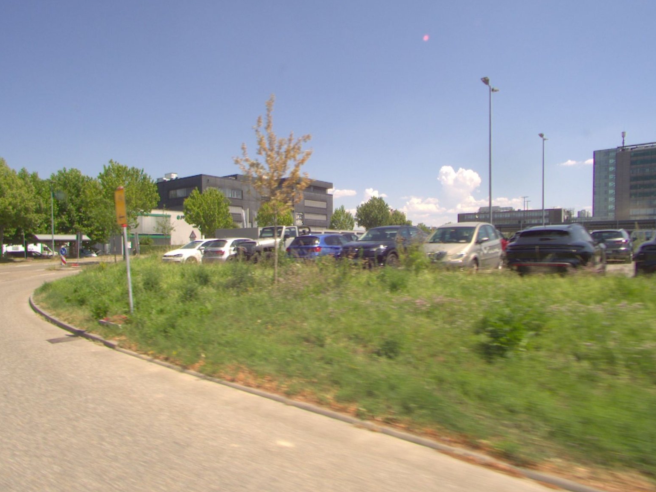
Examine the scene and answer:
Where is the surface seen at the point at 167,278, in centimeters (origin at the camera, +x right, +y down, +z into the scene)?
(-499, 98, 1288)

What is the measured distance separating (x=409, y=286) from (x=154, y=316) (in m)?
5.18

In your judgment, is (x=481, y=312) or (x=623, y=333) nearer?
(x=623, y=333)

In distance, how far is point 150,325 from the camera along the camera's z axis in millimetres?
6884

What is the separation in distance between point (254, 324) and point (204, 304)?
209 cm

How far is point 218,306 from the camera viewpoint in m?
8.18

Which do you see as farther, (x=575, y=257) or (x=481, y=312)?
(x=575, y=257)

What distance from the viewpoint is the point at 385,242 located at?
13.6 metres

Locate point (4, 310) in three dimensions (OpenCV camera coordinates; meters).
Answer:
(-9.13, 1.74, 11.62)

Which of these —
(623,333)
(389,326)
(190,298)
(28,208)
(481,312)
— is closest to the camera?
(623,333)

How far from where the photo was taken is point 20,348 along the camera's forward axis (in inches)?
265

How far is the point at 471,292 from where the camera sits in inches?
332

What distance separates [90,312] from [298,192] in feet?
17.7

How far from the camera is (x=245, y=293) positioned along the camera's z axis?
29.7 ft

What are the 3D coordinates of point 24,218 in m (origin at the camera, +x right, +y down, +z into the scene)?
(-28.88, -2.52, 39.38)

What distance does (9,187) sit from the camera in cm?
3832

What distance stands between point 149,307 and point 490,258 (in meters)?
7.93

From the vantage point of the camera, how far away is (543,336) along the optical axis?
219 inches

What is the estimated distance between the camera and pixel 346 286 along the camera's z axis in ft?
29.8

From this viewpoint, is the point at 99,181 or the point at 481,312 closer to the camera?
the point at 481,312

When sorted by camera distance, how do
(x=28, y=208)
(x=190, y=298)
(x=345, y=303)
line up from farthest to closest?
(x=28, y=208) → (x=190, y=298) → (x=345, y=303)

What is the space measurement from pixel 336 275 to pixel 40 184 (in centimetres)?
5370

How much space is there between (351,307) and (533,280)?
4.51 meters
